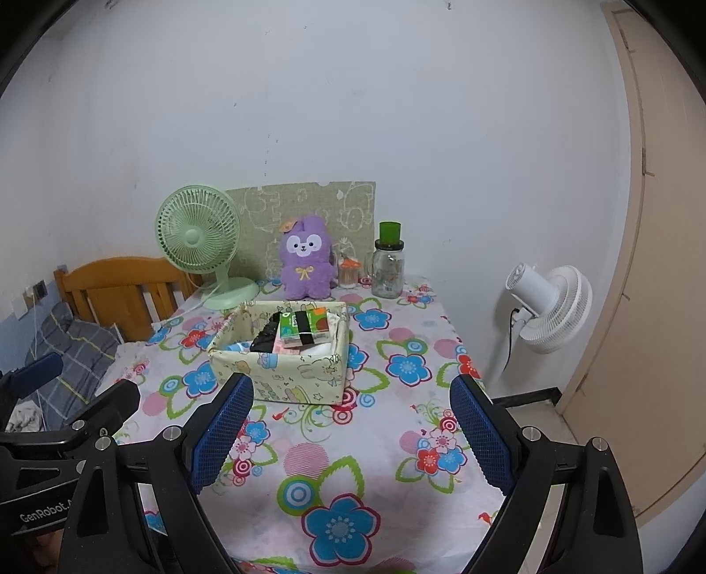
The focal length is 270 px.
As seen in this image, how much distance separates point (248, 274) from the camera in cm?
80.5

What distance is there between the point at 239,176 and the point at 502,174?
2.523 ft

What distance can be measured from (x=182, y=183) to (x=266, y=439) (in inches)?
29.64

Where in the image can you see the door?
(653, 265)

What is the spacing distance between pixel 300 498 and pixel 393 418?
17.4cm

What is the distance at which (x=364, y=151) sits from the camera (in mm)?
643

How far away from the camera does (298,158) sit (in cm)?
64.9

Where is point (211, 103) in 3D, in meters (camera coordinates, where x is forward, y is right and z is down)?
(0.543, -0.399, -0.571)

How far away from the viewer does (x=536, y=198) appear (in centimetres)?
68.0

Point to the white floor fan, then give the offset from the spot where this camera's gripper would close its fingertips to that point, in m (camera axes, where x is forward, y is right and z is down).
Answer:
(552, 305), offset (0.496, 0.578, -0.030)

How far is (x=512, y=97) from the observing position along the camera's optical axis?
52.9 cm

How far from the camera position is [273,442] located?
32.7 cm

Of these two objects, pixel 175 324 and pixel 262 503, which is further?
pixel 175 324

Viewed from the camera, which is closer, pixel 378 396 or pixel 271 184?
pixel 378 396

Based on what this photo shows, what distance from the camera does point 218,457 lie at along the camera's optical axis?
0.075 metres

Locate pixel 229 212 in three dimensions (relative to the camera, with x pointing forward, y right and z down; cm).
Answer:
(53.1, -26.5, -19.8)

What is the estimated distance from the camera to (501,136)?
59.9 cm

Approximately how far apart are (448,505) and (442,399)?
178 mm

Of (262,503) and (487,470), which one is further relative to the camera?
(262,503)
